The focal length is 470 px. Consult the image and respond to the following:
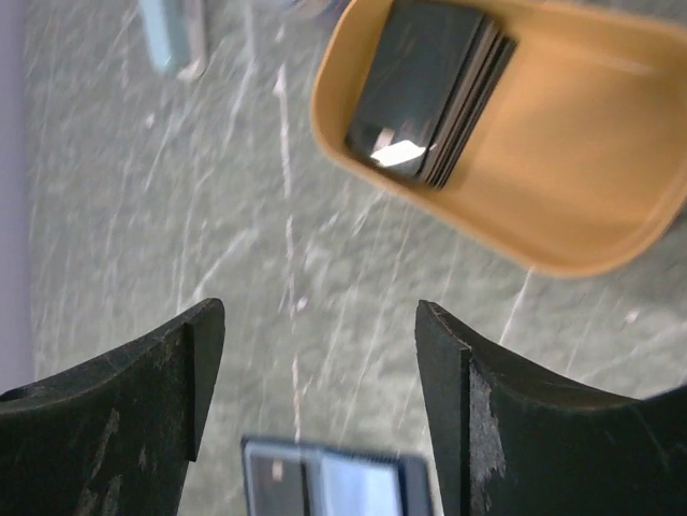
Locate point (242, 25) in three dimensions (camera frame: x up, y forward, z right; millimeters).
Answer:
(187, 371, -82)

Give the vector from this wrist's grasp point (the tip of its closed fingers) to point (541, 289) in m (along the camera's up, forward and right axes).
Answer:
(0.002, 0.087, 0.108)

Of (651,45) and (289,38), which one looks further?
(289,38)

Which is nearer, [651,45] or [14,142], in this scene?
[651,45]

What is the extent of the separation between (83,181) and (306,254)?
0.361 m

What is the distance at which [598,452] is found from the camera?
0.052 meters

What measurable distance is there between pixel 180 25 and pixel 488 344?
0.384 m

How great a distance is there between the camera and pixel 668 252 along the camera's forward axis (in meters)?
0.204

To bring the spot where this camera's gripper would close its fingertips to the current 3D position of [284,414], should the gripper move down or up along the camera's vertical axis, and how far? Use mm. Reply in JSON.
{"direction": "down", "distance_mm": 98}

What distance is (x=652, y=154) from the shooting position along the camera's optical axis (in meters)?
0.204

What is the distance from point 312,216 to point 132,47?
0.308m

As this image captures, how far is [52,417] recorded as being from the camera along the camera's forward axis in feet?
0.203

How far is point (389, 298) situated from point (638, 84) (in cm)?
16.7

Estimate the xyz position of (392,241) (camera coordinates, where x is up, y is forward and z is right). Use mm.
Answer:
(10, 288, 30)

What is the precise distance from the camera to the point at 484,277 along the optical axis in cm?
25.4

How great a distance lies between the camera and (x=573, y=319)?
0.746ft

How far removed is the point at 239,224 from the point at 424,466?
8.73 inches

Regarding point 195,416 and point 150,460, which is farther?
point 195,416

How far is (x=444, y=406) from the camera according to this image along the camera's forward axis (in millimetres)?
110

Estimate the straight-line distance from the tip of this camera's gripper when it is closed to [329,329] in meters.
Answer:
0.172

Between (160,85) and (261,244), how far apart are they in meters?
0.209

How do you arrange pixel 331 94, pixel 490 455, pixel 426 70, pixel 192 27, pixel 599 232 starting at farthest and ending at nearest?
pixel 192 27 → pixel 331 94 → pixel 426 70 → pixel 599 232 → pixel 490 455

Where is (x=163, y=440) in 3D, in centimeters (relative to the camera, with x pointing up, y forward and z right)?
(-3.9, 9.9, -3.9)

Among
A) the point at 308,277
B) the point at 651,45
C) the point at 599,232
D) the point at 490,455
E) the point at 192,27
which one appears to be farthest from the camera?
the point at 192,27

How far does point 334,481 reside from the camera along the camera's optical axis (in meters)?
0.303

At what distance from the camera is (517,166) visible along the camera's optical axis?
239mm

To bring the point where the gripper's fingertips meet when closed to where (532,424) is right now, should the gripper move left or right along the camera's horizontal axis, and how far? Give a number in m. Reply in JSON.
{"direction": "right", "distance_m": 0.033}
